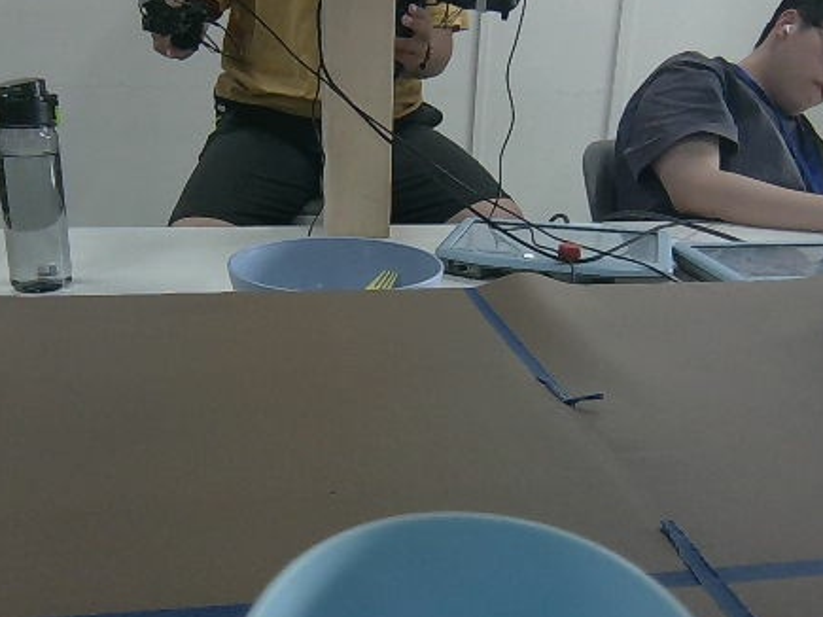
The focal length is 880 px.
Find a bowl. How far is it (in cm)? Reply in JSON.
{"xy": [297, 265], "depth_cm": 86.8}
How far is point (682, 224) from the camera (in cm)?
134.6
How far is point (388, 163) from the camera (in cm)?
126.0
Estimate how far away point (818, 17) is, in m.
1.58
